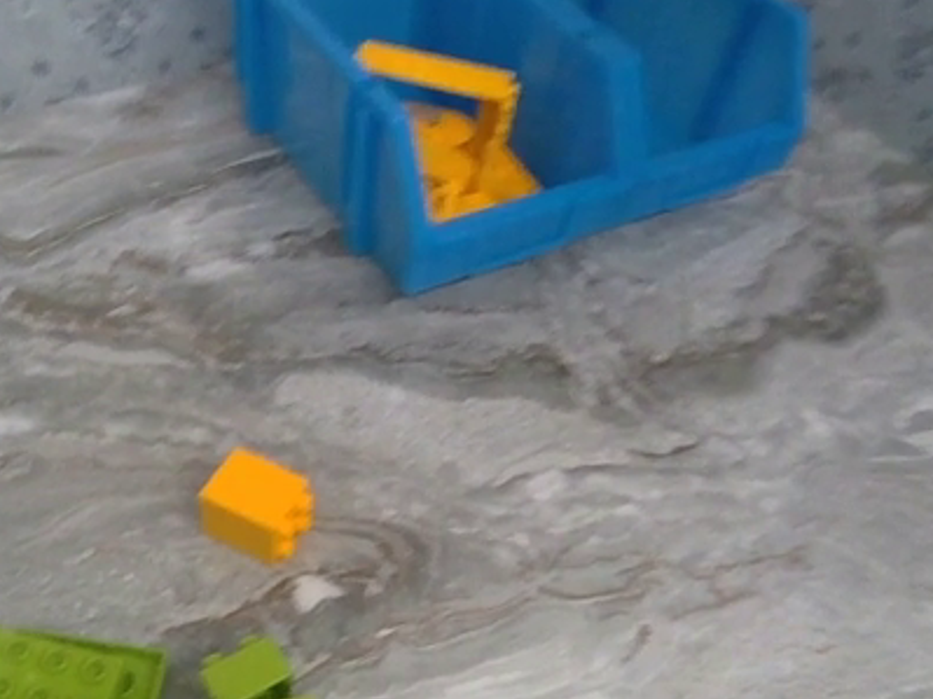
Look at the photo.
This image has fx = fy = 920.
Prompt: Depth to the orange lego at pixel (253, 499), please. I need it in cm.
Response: 40.4 centimetres from the camera.

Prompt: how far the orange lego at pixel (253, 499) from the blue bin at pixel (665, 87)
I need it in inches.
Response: Estimated: 18.6 inches.

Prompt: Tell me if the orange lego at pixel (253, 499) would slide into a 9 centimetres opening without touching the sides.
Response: Yes.

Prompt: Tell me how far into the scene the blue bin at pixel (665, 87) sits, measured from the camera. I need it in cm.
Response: 66.6 centimetres.

